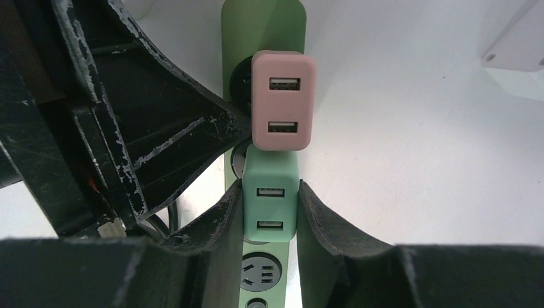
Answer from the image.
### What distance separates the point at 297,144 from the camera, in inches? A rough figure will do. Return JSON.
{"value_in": 5}

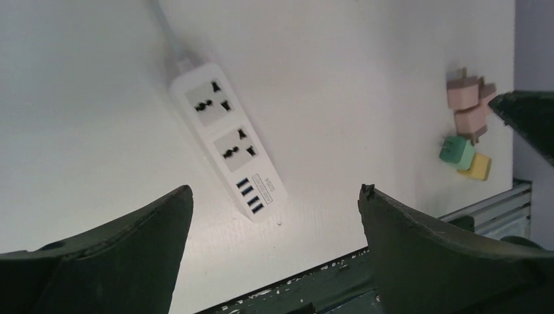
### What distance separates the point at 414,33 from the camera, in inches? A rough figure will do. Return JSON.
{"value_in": 16}

